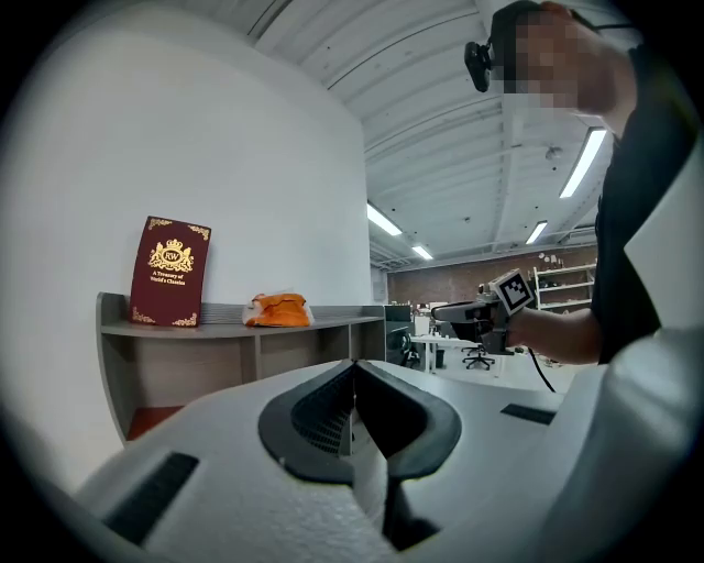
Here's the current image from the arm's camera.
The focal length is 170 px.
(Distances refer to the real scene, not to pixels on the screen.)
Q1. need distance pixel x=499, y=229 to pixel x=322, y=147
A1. 3809 millimeters

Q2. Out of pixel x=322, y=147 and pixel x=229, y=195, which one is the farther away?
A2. pixel x=322, y=147

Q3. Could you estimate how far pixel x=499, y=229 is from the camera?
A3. 2707 millimeters

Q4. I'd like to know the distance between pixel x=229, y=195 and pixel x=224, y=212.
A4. 62 millimeters

